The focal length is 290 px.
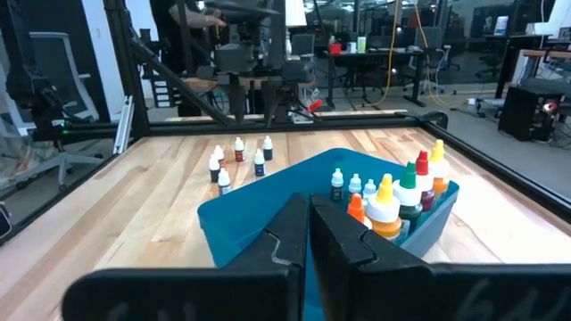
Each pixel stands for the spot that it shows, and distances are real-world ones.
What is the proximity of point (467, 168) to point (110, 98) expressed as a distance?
11.764ft

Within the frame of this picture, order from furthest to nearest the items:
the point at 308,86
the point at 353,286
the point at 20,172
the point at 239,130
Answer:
the point at 20,172 > the point at 239,130 > the point at 308,86 > the point at 353,286

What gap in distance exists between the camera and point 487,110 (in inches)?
157.11

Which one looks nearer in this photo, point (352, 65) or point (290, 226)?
point (290, 226)

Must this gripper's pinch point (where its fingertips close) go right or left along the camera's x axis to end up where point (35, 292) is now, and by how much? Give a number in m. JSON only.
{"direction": "left", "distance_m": 0.264}

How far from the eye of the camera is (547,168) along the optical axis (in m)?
2.454

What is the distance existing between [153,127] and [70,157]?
2496mm

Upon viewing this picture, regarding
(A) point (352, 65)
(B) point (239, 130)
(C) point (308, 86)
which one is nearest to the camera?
(C) point (308, 86)

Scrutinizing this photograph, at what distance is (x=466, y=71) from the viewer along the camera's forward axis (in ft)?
13.243

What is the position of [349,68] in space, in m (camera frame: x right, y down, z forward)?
(0.807, -1.150, 3.611)

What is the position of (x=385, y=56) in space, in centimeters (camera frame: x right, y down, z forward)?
(122.0, -125.1, 348.2)

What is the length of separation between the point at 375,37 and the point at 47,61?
3.325 meters

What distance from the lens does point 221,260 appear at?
11.36 inches

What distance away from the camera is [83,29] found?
2.926m

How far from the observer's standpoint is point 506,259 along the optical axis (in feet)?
1.019

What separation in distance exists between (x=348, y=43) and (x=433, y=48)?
3.646 ft

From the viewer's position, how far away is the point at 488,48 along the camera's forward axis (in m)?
3.882

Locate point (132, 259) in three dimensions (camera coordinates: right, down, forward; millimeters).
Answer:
(-177, 114, 336)

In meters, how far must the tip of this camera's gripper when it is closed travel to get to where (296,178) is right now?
0.293

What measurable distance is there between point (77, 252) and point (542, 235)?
558mm

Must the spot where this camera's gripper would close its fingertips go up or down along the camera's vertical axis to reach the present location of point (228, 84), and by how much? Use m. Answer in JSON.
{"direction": "up", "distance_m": 0.140}

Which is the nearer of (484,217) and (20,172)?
(484,217)

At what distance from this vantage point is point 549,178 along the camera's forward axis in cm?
230.5

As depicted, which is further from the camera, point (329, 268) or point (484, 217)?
point (484, 217)

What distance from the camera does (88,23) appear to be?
2.947m

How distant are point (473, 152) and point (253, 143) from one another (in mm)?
460

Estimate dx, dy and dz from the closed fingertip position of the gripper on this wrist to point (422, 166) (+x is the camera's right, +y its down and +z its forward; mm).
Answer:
(127, -13, 179)
